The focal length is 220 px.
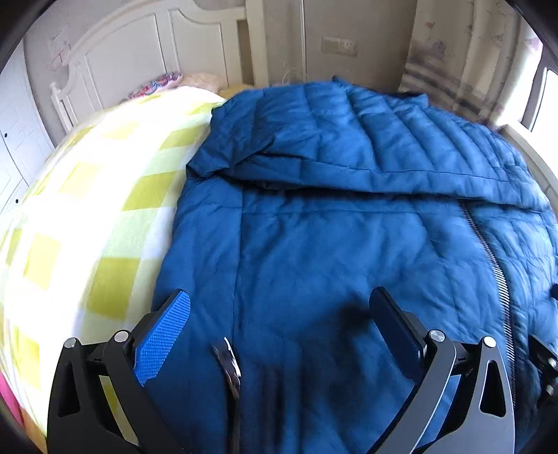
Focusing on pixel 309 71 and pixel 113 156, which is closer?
pixel 113 156

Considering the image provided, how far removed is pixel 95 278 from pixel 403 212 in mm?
270

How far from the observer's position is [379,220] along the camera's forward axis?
140mm

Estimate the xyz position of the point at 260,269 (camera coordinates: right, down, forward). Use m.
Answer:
(-0.011, 0.022, 0.129)

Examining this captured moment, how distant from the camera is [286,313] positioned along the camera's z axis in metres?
0.112

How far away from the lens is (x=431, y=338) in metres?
0.060

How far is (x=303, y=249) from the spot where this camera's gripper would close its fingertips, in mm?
29

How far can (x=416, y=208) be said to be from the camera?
0.146m

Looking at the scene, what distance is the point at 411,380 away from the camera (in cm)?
7.7

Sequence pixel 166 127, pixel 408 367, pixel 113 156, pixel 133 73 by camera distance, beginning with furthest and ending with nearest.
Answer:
pixel 133 73 > pixel 166 127 > pixel 113 156 > pixel 408 367

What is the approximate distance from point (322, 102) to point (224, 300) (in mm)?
192

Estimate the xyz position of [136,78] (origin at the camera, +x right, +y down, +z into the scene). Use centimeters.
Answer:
(-77.1, -82.9, 75.5)

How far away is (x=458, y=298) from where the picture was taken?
97 mm

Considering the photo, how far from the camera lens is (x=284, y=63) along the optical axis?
0.797 meters

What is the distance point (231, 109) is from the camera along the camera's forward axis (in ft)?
0.674

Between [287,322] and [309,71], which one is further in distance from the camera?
[309,71]

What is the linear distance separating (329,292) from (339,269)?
16mm

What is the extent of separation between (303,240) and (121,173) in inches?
9.31

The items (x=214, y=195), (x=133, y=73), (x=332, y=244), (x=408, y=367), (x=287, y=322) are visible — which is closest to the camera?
(x=408, y=367)

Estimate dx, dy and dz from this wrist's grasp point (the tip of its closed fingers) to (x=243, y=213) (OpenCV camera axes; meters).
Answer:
(-0.025, -0.048, 0.026)

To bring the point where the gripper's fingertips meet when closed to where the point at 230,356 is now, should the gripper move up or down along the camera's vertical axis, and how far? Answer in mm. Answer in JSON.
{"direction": "down", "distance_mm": 30}

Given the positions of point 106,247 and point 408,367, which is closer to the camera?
point 408,367

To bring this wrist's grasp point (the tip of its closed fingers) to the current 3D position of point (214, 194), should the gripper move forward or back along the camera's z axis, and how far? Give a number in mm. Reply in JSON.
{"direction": "forward", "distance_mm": 31}

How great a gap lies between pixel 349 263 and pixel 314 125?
11.0 centimetres

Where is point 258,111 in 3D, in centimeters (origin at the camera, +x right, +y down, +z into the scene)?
(-1.9, -11.3, 18.1)

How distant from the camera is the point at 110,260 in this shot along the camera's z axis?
0.153m

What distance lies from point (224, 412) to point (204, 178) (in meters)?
0.168
